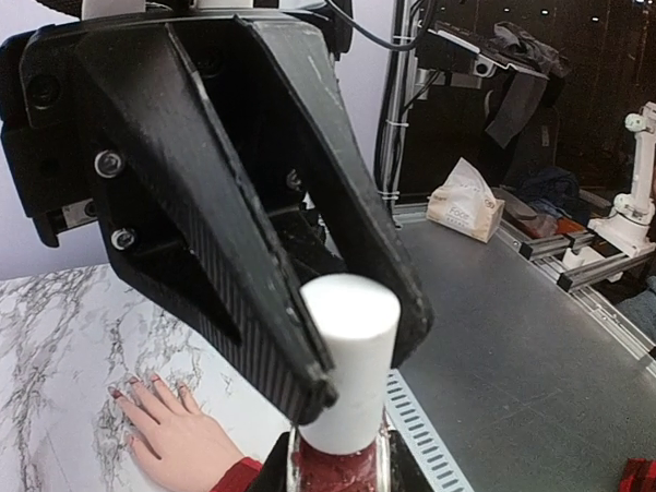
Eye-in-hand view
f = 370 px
Seen from the camera, which is farther off, point column 508, row 480 or point column 655, row 238?
Answer:
point column 655, row 238
Camera-to-point column 201, row 326 range?
Answer:
7.3 centimeters
Report the depth value at point column 230, row 14.
Answer:
7.7 centimeters
